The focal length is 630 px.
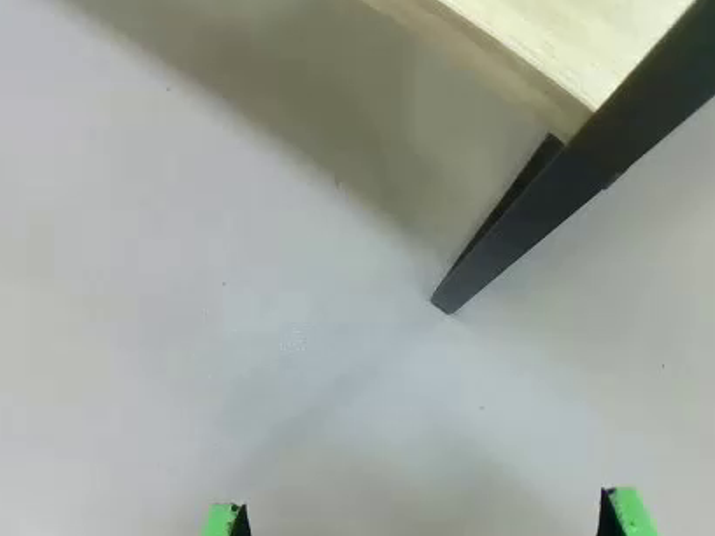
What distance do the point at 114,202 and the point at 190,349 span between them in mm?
75

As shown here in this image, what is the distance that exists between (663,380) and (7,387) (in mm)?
294

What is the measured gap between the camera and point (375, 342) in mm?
259

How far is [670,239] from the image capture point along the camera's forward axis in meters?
0.278

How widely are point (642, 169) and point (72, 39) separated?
28.9cm

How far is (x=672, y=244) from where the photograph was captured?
10.91 inches

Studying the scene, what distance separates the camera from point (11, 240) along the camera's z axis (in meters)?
0.260

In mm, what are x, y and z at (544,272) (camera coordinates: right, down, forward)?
(82, 1, 270)

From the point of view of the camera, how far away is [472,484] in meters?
0.247

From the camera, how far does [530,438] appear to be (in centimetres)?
25.3

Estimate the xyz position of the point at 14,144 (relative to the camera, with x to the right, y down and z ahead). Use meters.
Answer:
(-0.164, -0.063, 0.271)

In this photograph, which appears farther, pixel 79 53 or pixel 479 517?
pixel 79 53

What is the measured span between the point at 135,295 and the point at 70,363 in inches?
1.61

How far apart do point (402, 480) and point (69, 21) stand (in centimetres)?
27.6

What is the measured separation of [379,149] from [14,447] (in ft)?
0.680

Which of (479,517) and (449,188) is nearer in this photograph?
(479,517)

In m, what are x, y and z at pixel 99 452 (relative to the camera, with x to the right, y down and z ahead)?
(-0.109, 0.075, 0.241)

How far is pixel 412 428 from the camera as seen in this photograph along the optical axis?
0.823 feet

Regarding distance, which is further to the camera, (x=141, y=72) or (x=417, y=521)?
(x=141, y=72)

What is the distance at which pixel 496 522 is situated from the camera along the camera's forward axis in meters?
0.244

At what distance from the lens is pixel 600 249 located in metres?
0.274
